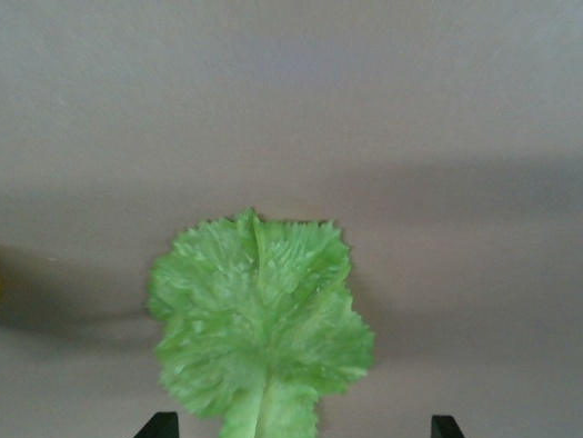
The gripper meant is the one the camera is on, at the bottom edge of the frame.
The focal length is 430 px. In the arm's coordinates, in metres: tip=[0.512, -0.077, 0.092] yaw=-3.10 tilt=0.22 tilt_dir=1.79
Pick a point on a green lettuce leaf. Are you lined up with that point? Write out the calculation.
Green lettuce leaf: pixel (265, 336)
Where the gripper would land: (310, 339)
Gap right in the image ≈ -0.023 m
Gap up in the image ≈ 0.001 m
Image right, in the arm's axes = (cos(yaw), sin(yaw)) = (cos(-3.10), sin(-3.10)) = (-0.999, -0.042)
Image up, in the arm's axes = (-sin(yaw), cos(yaw)) = (0.042, -0.999)
Move = gap right * image right + gap up * image up = -0.023 * (-0.999, -0.042) + 0.001 * (0.042, -0.999) = (0.023, 0.000) m
New position = tip + move = (0.512, -0.077) + (0.023, 0.000) = (0.535, -0.077) m
Distance to move = sqrt(0.023^2 + 0.000^2) = 0.023 m
Lined up (within 0.02 m)? 0.023 >= 0.02, so no
